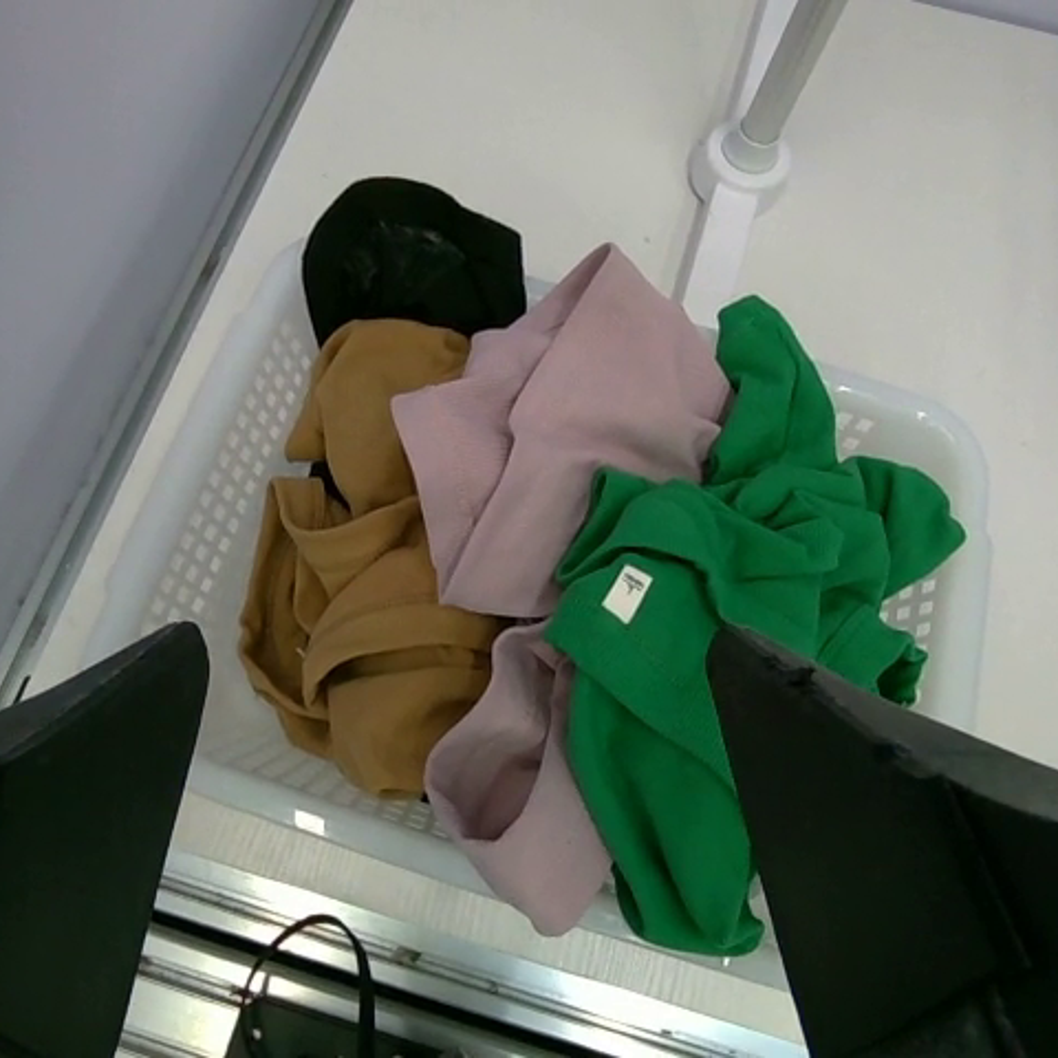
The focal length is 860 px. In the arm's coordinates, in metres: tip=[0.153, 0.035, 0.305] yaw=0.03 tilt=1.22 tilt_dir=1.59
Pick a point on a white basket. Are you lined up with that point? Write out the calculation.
White basket: at (181, 563)
Going straight down, the gripper lands at: (455, 757)
Error right in the image: about -0.121 m
Error up in the image: about 0.084 m
Image right, in the arm's axes = (cos(yaw), sin(yaw)) = (cos(0.03), sin(0.03)) = (1.000, 0.030)
Image up, in the arm's axes = (-sin(yaw), cos(yaw)) = (-0.030, 1.000)
Move = error right * image right + error up * image up = -0.121 * (1.000, 0.030) + 0.084 * (-0.030, 1.000) = (-0.124, 0.080) m
New position = tip + move = (0.153, 0.035) + (-0.124, 0.080) = (0.029, 0.115) m
Distance to move = sqrt((-0.124)^2 + 0.080^2) = 0.148 m
Lined up (within 0.02 m)? 0.148 >= 0.02, so no
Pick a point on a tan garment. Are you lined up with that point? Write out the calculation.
Tan garment: at (369, 666)
Going straight down, the gripper lands at: (455, 757)
Error right in the image: about -0.037 m
Error up in the image: about 0.040 m
Image right, in the arm's axes = (cos(yaw), sin(yaw)) = (cos(0.03), sin(0.03)) = (1.000, 0.030)
Image up, in the arm's axes = (-sin(yaw), cos(yaw)) = (-0.030, 1.000)
Move = error right * image right + error up * image up = -0.037 * (1.000, 0.030) + 0.040 * (-0.030, 1.000) = (-0.038, 0.039) m
New position = tip + move = (0.153, 0.035) + (-0.038, 0.039) = (0.115, 0.074) m
Distance to move = sqrt((-0.038)^2 + 0.039^2) = 0.054 m
Lined up (within 0.02 m)? 0.054 >= 0.02, so no
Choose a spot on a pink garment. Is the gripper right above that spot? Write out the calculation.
Pink garment: at (602, 380)
Going straight down, the gripper lands at: (455, 757)
Error right in the image: about 0.054 m
Error up in the image: about 0.141 m
Image right, in the arm's axes = (cos(yaw), sin(yaw)) = (cos(0.03), sin(0.03)) = (1.000, 0.030)
Image up, in the arm's axes = (-sin(yaw), cos(yaw)) = (-0.030, 1.000)
Move = error right * image right + error up * image up = 0.054 * (1.000, 0.030) + 0.141 * (-0.030, 1.000) = (0.050, 0.143) m
New position = tip + move = (0.153, 0.035) + (0.050, 0.143) = (0.203, 0.178) m
Distance to move = sqrt(0.050^2 + 0.143^2) = 0.151 m
Lined up (within 0.02 m)? 0.151 >= 0.02, so no
